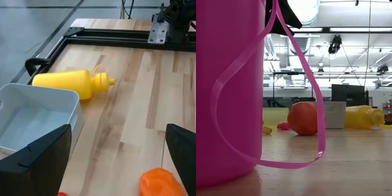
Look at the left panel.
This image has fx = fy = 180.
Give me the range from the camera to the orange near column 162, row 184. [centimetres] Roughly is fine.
24 centimetres
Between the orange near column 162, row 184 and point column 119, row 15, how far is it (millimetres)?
2736 millimetres
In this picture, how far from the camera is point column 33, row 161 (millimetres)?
62 millimetres
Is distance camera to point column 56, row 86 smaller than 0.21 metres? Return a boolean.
false
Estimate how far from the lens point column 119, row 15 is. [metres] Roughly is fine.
2.61 metres
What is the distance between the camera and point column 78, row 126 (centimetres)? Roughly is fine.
37 centimetres
